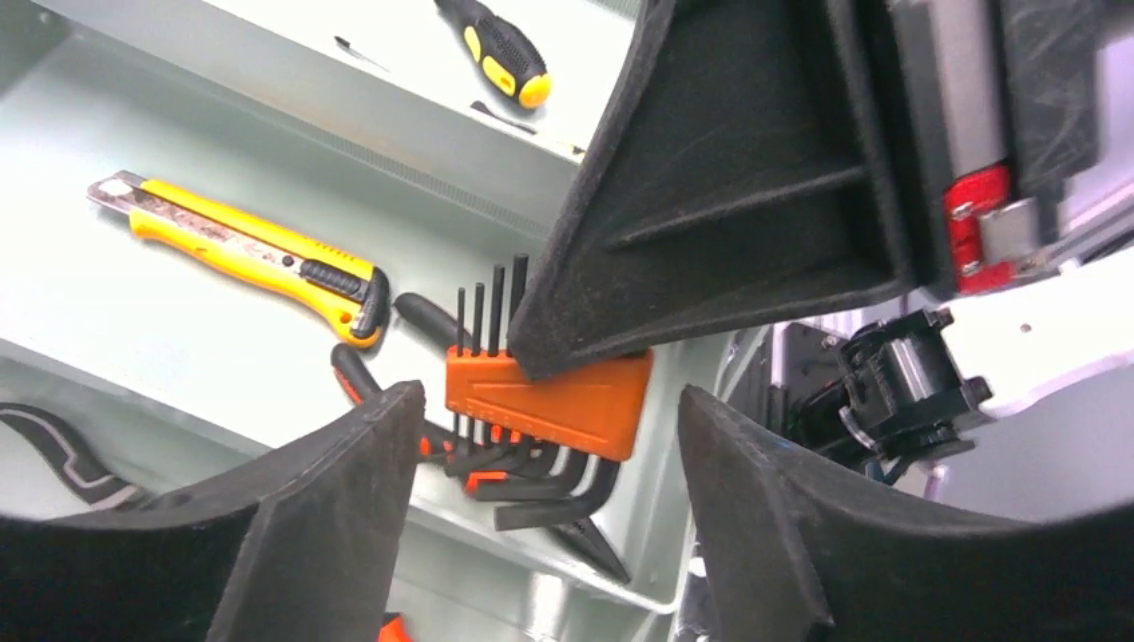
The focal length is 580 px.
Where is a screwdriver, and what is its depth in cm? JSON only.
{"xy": [506, 54], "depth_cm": 26.0}
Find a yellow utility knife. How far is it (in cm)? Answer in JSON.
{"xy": [265, 254], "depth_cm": 26.4}
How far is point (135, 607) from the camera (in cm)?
5.2
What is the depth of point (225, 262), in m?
0.260
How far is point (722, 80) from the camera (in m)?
0.101
